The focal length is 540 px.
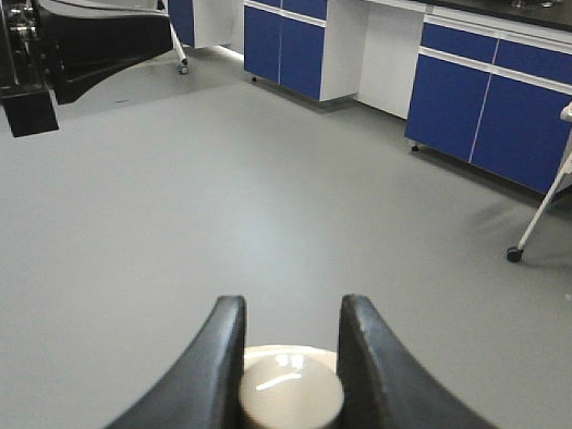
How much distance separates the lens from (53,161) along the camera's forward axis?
99.31 inches

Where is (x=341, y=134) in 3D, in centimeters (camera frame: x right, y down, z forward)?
(31.0, -45.1, 301.0)

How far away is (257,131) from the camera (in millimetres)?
2983

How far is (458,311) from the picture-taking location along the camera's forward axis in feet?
5.62

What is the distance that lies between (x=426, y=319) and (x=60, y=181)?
5.362 feet

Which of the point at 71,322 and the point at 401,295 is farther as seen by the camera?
the point at 401,295

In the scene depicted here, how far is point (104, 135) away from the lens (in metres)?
2.82

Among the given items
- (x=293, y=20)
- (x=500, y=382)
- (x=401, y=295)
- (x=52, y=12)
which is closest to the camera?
(x=52, y=12)

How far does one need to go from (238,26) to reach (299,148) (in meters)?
1.82

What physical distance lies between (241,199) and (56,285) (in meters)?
0.82

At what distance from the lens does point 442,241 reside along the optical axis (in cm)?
207.4

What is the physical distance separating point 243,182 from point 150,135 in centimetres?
71.6

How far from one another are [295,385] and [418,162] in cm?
270.1

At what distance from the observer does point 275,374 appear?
0.345 ft

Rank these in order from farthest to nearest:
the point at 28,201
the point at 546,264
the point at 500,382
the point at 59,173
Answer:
the point at 59,173 > the point at 28,201 > the point at 546,264 > the point at 500,382

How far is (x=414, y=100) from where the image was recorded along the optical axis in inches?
104.57

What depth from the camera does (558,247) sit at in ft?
6.79

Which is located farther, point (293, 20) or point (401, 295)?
point (293, 20)

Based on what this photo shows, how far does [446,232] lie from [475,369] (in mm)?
733

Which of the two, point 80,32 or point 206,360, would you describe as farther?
point 80,32

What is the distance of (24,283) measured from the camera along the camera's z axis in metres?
1.74

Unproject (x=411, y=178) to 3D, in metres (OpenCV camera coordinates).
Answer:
(0.593, -0.174, 2.550)

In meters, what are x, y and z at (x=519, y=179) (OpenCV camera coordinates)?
(1.016, -0.155, 2.353)
